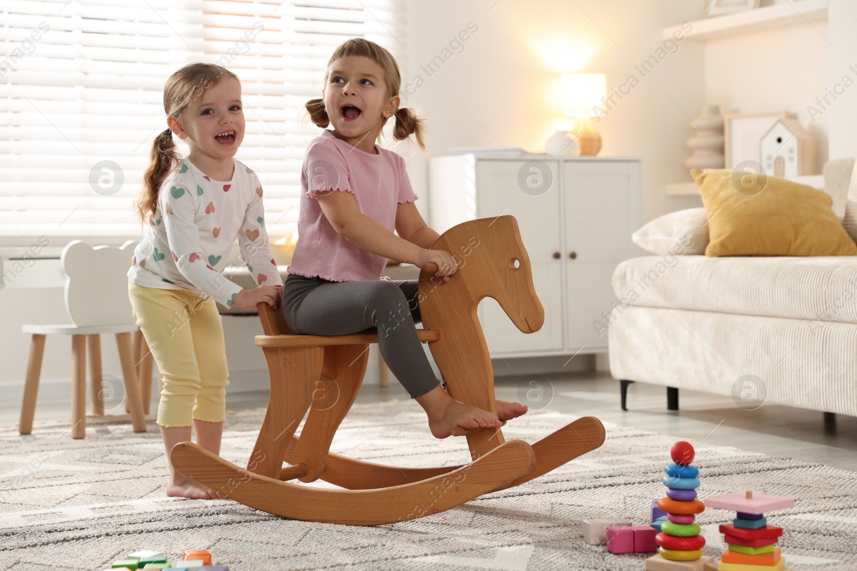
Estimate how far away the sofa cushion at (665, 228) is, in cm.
275.6
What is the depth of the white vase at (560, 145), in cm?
384.8
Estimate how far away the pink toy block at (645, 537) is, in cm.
133.1
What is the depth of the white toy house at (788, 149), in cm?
385.5
